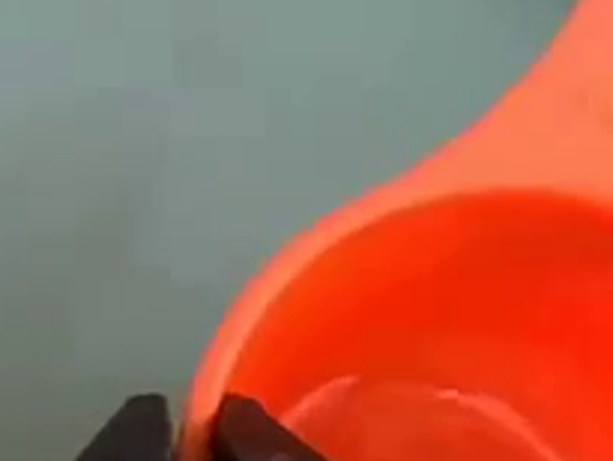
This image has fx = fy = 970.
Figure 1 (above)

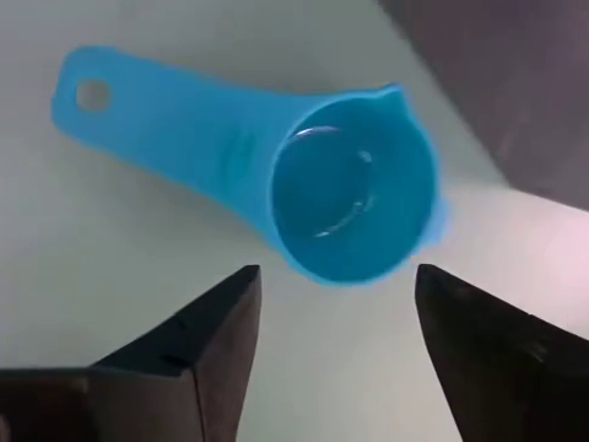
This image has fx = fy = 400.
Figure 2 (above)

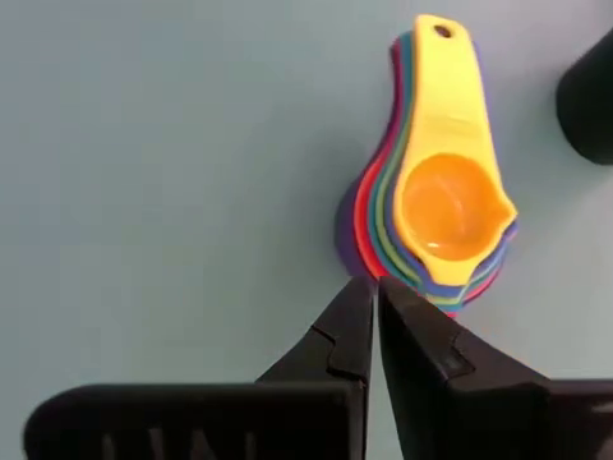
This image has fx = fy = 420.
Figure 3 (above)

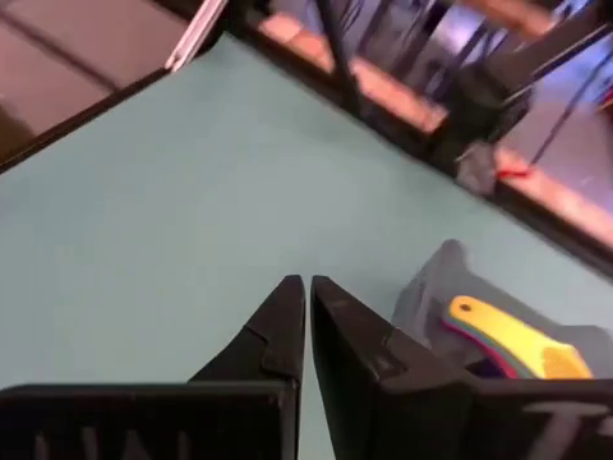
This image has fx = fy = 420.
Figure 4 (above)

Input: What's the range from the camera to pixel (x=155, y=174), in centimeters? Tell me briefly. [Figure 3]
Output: Somewhere near 23 centimeters.
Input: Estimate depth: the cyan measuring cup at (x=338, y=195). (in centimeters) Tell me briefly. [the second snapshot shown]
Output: It's about 18 centimeters away.
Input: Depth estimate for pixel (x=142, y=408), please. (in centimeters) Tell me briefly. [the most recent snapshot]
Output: Approximately 3 centimeters.
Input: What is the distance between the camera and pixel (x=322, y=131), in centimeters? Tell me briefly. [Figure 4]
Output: Its depth is about 56 centimeters.
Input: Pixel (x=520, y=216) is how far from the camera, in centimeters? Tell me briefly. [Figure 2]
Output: Close to 23 centimeters.
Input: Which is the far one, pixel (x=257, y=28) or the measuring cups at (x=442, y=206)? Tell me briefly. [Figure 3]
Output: Pixel (x=257, y=28) is farther.
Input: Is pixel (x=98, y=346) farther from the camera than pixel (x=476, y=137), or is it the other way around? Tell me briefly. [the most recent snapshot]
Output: Pixel (x=476, y=137) is farther.
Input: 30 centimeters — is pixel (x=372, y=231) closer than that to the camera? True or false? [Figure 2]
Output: True
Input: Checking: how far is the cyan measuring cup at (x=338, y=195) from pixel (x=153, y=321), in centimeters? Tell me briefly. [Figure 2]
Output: Approximately 10 centimeters.
